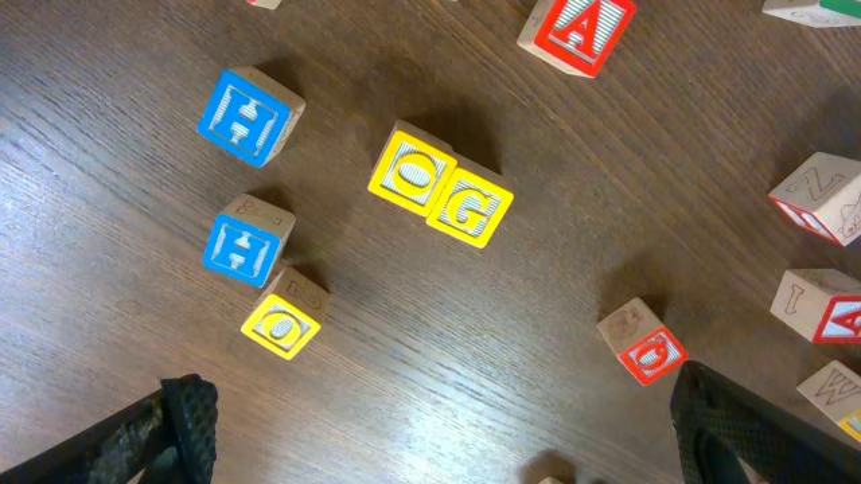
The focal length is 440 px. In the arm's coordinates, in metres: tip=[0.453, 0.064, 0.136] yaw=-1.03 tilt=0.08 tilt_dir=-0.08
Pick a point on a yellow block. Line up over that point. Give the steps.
Yellow block: at (474, 203)
Where the gripper would land: (418, 219)
Offset right in the image ≈ 0.026 m
Offset up in the image ≈ 0.008 m
Image right, in the arm's axes = (cos(yaw), sin(yaw)) = (cos(-1.03), sin(-1.03)) = (0.515, -0.857)
Image up, in the arm's axes = (-sin(yaw), cos(yaw)) = (0.857, 0.515)
Move = offset right × image right + offset up × image up = 0.026 × (0.515, -0.857) + 0.008 × (0.857, 0.515) = (0.020, -0.018) m
Goal = tip + move = (0.453, 0.064) + (0.020, -0.018) = (0.473, 0.046) m
Distance to move = √(0.020² + (-0.018)²) = 0.027 m
Already lined up (within 0.02 m)? 0.027 ≥ 0.02, so no
